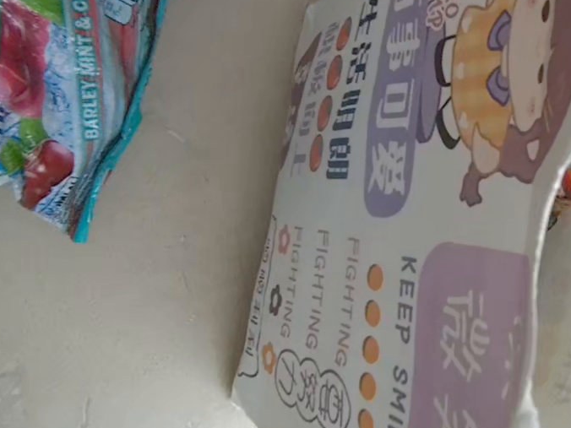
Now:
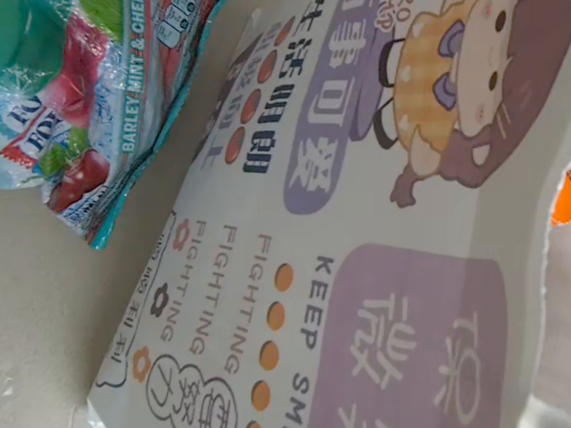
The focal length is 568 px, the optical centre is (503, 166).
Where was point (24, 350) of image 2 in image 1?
[26, 349]
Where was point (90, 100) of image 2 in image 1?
[39, 88]
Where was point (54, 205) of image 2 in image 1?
[25, 202]
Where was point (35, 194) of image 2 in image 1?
[7, 193]
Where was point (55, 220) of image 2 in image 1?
[33, 217]
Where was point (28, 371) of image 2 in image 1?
[33, 370]
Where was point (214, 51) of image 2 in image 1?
[182, 24]
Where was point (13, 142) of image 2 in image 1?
out of view
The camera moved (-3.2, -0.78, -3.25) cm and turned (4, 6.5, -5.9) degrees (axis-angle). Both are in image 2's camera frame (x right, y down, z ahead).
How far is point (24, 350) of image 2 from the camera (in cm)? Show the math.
Same point in image 1: (26, 349)
Lens distortion: small, but non-square pixels can throw off triangulation
Estimated depth: about 25.2 cm
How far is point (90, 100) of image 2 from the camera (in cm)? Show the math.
Same point in image 1: (39, 88)
Lens distortion: small
Without the rotation = (39, 88) rotated by (-4, -6.5, 5.9) degrees = (-64, 67)
Shift in x = -64 - 90 = -154 px
Pixels from centre = -64 - 503 = -567 px
Depth = (focal length * move right - pixels from centre * move ahead) / shift = (568 * (-3.2) - (-567) * (-3.25)) / (-154) = (-1817.6 - 1842.75) / (-154) = -3660.35 / (-154) = 23.8 cm
